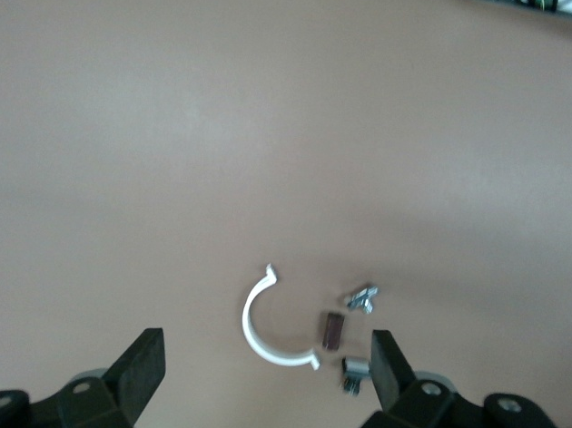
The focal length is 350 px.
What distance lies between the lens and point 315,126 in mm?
580

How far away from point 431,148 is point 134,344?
0.56 m

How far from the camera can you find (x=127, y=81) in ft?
1.91

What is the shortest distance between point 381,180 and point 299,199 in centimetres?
14.2

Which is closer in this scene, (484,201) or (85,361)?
(484,201)

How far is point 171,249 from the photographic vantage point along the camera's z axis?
2.017 ft

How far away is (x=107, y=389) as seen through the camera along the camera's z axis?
0.362 ft

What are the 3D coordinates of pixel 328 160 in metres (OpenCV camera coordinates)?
(0.070, -0.090, 0.586)

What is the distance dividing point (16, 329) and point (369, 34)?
0.80 meters

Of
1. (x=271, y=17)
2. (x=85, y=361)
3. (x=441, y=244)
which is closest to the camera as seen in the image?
(x=271, y=17)

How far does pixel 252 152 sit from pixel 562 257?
560 mm

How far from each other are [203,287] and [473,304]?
0.47 meters

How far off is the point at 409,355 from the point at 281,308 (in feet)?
0.80

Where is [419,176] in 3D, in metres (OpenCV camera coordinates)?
(0.223, -0.063, 0.584)

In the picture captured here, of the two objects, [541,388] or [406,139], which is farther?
[541,388]

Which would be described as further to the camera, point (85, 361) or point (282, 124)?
point (85, 361)

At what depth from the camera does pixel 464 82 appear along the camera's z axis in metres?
0.56

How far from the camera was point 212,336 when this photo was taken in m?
0.63

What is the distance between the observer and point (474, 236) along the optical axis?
59.4 centimetres

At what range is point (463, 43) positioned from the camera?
0.56 meters

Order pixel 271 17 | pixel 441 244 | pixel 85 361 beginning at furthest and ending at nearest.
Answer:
pixel 85 361, pixel 441 244, pixel 271 17

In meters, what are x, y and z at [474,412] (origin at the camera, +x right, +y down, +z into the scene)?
(0.055, 0.058, 0.101)

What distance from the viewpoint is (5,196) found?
2.009ft
